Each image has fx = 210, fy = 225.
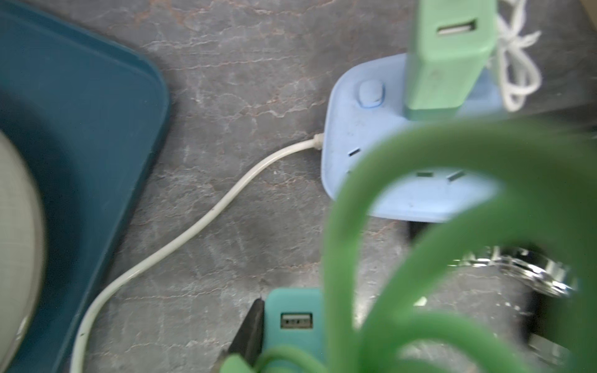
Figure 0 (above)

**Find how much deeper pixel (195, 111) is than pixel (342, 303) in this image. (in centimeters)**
7.8 centimeters

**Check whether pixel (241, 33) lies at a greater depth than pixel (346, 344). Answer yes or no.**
yes

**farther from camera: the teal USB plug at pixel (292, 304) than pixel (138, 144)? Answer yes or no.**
no

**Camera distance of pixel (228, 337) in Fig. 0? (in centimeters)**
15.1 centimeters

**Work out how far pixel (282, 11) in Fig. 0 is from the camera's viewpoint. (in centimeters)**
17.5 centimeters

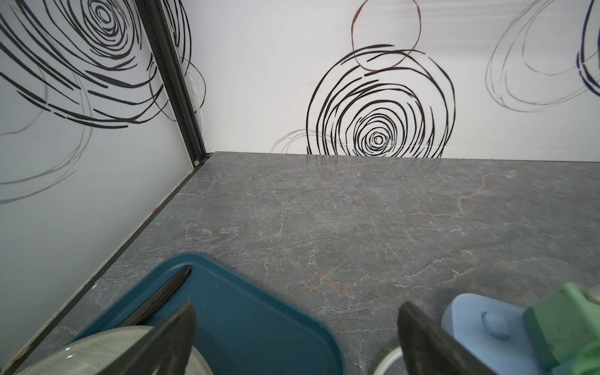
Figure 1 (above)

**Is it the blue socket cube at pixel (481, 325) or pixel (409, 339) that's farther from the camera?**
the blue socket cube at pixel (481, 325)

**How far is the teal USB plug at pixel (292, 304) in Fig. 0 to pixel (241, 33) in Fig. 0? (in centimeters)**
18.8 centimeters

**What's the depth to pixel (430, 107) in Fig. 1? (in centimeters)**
43.7 centimeters

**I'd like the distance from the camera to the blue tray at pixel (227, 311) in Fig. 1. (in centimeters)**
20.9 centimeters

